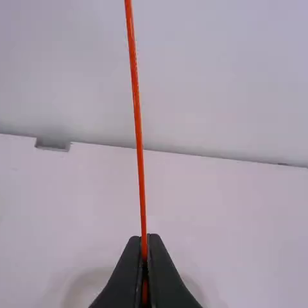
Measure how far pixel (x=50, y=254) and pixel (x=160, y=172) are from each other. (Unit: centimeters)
Around 25.6 cm.
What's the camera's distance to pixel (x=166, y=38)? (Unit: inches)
Around 16.5 in.
